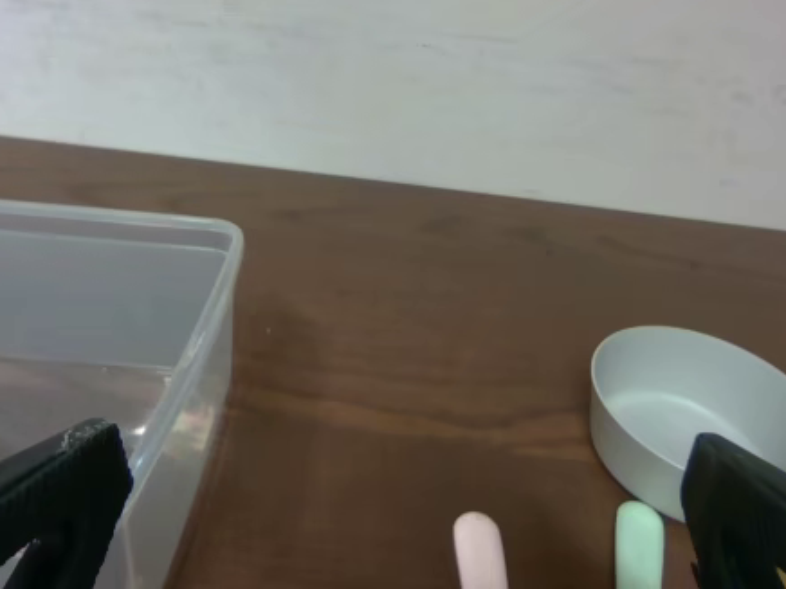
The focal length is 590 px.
[request] can u tell if the container seen at column 684, row 384 is left or right of gripper
[reply] right
[request] remaining TCP advance to the container seen at column 684, row 384?
[reply] ~8.8 in
